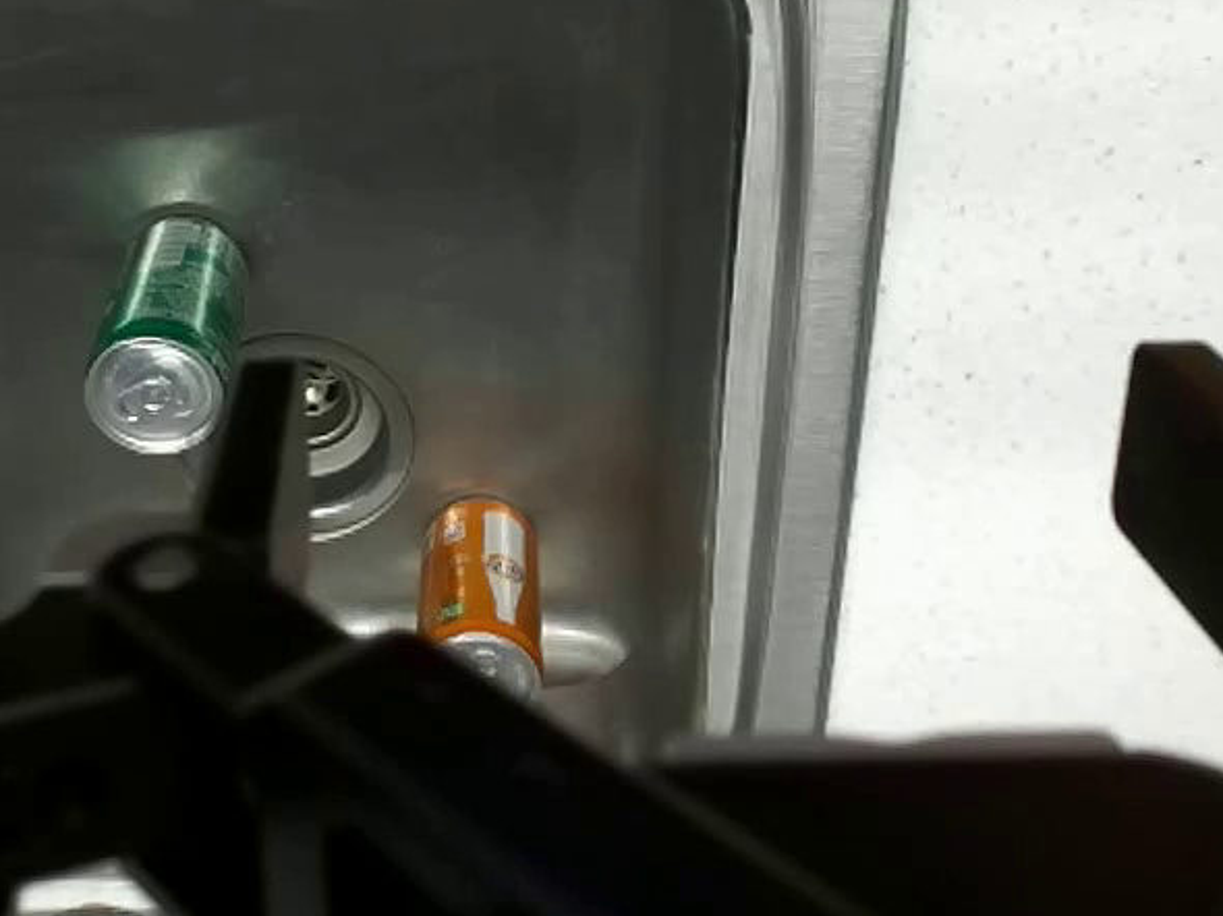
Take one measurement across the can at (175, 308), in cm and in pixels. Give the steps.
True span ≈ 10.2 cm
Endpoints: (140, 450), (198, 219)
Span in pixels = √((198 - 140)² + (450 - 219)²) = 238 px
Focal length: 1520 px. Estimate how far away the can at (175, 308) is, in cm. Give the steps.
Distance = focal length × true span / span in pixels = 1520 × 10.2 / 238 = 65.1 cm
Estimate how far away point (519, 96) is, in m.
0.618
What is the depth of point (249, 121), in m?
0.637
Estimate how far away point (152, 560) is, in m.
0.116
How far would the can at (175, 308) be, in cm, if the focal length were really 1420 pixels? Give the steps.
Distance = focal length × true span / span in pixels = 1420 × 10.2 / 238 = 60.9 cm
